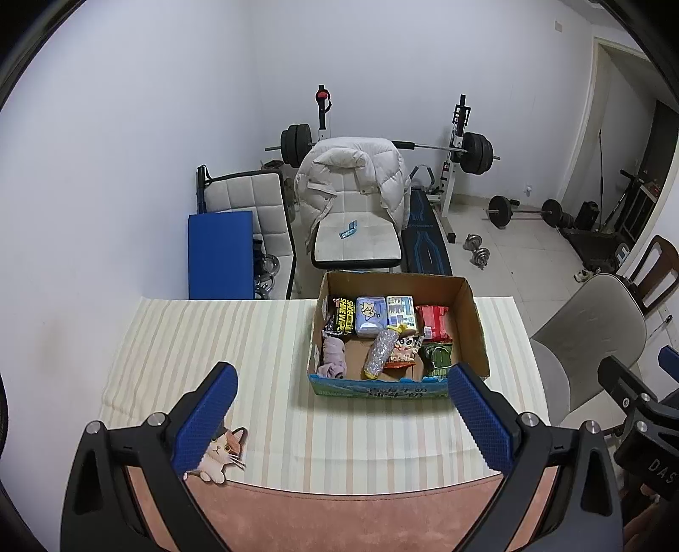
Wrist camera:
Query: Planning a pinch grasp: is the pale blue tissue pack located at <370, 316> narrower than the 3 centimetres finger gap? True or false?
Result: false
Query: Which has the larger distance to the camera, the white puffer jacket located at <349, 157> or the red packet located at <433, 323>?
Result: white puffer jacket
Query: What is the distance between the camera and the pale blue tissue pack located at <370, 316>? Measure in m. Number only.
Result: 0.595
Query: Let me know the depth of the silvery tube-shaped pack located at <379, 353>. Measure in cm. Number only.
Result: 52.3
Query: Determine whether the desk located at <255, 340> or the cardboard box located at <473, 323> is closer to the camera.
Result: cardboard box
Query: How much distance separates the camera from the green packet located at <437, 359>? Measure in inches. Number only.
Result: 19.8
